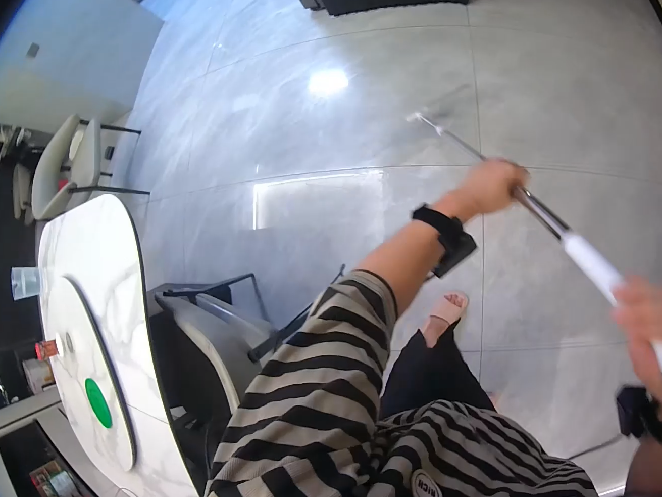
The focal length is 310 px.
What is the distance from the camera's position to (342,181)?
125.7 cm

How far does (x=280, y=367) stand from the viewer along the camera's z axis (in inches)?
9.07

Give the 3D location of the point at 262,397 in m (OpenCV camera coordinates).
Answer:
(-0.057, 0.107, 0.210)

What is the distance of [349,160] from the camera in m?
1.245

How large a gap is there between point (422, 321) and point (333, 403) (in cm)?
102.7

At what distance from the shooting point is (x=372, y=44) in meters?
1.232

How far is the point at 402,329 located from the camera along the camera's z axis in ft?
3.921

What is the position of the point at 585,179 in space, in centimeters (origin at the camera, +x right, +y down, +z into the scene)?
(101.4, -31.9, 93.5)

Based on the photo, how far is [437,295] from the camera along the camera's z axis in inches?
44.39

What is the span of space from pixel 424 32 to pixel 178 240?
1604 mm

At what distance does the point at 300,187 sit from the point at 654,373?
131.2 cm

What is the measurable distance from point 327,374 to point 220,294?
4.385 ft

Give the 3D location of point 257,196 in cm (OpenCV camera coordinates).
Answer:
(-34.5, -23.9, 140.3)

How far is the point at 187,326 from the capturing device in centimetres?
65.6

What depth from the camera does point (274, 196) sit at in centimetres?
137.4

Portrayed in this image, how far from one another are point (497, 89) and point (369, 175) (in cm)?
66.1

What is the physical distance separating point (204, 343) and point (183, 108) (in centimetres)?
153.6

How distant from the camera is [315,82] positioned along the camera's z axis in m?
1.323
